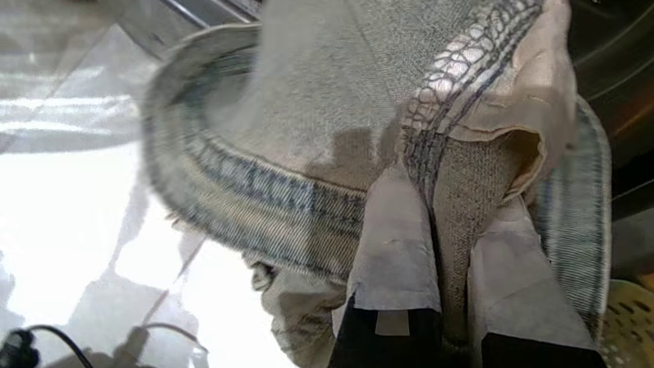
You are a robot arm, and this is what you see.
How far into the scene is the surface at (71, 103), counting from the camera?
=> Depth: 89.5 centimetres.
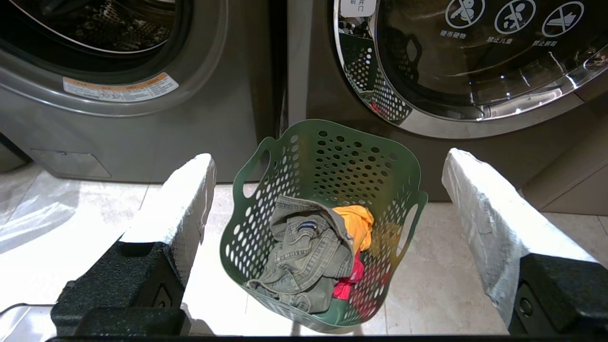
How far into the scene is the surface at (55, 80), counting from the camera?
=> Depth: 64.2 centimetres.
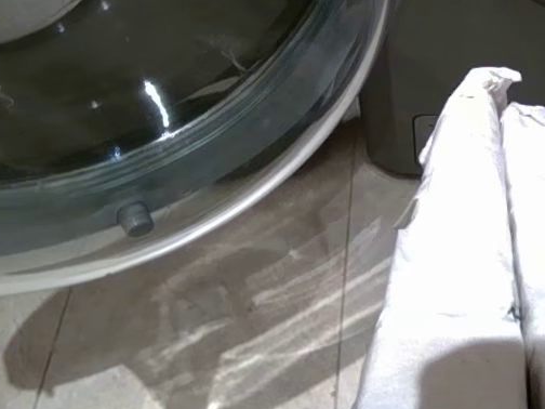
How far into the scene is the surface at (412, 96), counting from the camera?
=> Depth: 77.9 centimetres.
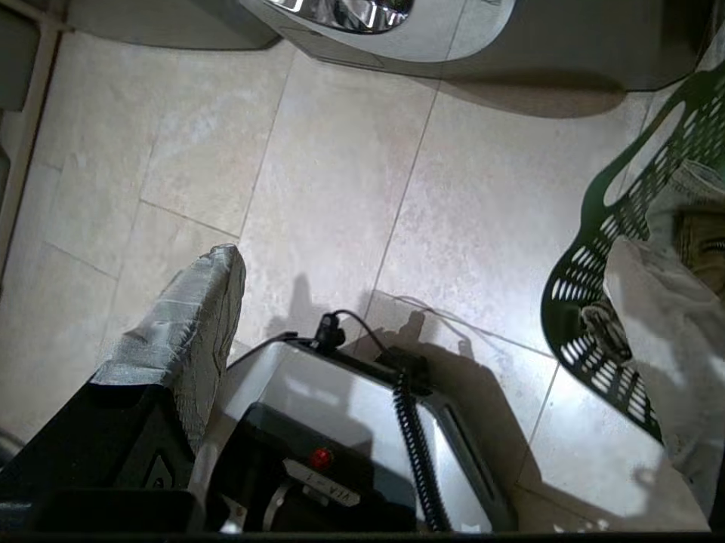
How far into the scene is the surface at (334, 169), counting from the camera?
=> Depth: 94.8 centimetres.
